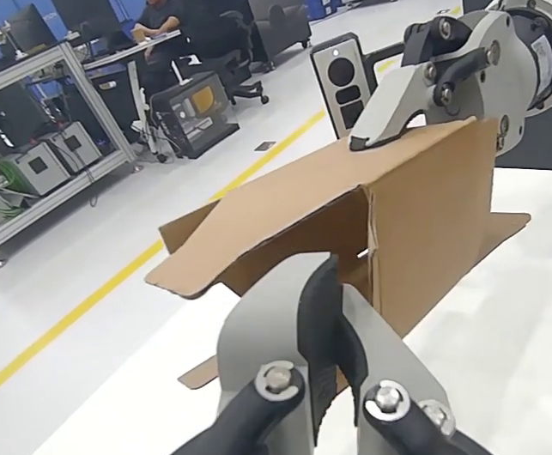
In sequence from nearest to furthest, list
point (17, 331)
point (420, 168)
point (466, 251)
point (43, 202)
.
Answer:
point (420, 168) → point (466, 251) → point (17, 331) → point (43, 202)

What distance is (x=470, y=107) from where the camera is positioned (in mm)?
211

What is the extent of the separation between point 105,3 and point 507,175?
9.653ft

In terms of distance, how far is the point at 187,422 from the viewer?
0.386 m

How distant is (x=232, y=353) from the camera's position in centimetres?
9.8

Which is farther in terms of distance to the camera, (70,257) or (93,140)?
(93,140)

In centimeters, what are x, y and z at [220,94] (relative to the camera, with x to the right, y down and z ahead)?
(-39.9, -96.7, 324.0)

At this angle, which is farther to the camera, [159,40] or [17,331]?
[159,40]

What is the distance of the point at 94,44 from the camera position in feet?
9.766

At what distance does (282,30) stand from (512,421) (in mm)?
4627

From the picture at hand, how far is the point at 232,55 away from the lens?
3.554m

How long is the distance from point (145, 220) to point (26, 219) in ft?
2.630

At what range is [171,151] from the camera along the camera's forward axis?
3236mm

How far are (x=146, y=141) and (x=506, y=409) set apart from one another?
334.0 cm

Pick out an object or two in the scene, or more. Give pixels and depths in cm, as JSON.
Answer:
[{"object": "carton", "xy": [415, 221], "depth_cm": 16.1}]

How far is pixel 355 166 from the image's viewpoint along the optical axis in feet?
0.541

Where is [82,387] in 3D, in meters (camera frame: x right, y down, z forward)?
(-0.704, 0.578, 1.495)

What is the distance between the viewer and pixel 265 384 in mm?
82
